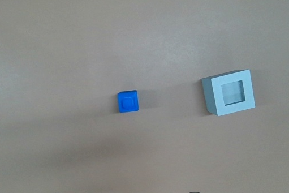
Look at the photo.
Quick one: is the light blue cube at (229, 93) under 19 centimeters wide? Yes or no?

yes

